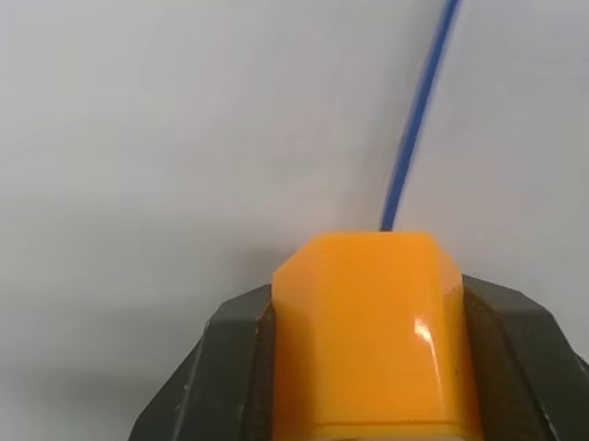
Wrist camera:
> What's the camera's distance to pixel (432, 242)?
8 cm.
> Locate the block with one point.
(375, 346)
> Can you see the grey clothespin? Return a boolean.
False
